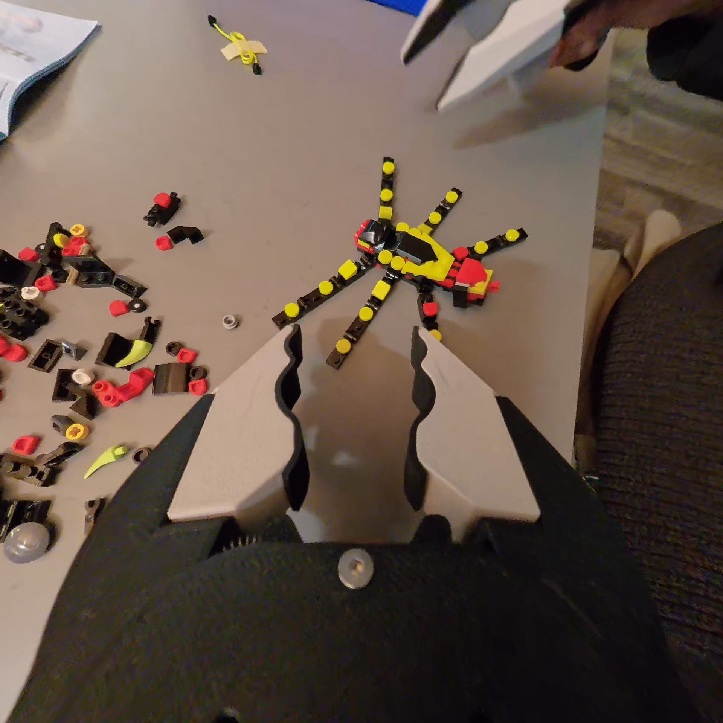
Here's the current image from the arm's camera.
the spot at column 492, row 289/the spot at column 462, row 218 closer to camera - the spot at column 492, row 289
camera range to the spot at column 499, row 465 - 7.2 cm
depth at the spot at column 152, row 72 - 23.3 cm
